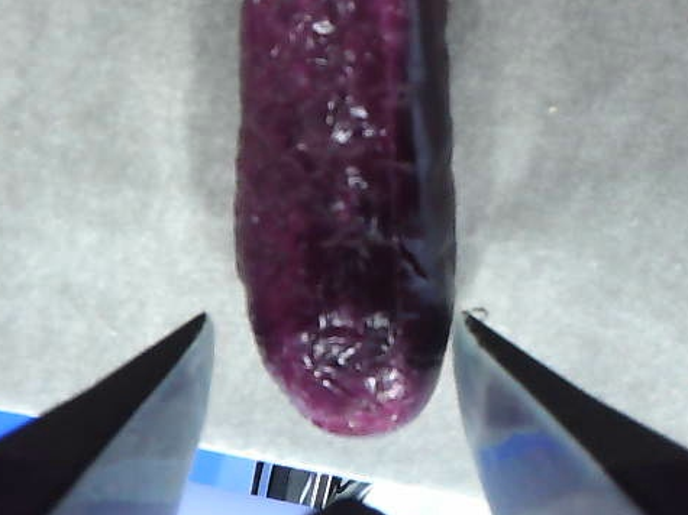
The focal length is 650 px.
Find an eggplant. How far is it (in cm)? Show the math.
Position in the image: (342, 148)
Opposite edges: (238, 147), (449, 147)
Size in the image = 449 - 238 = 211 px
Actual size ~ 3.9 cm
Depth = focal length * actual size / size in the image = 650 * 3.9 / 211 = 12.0 cm
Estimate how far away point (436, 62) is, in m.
0.117
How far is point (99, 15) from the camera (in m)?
0.145
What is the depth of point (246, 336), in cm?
17.0
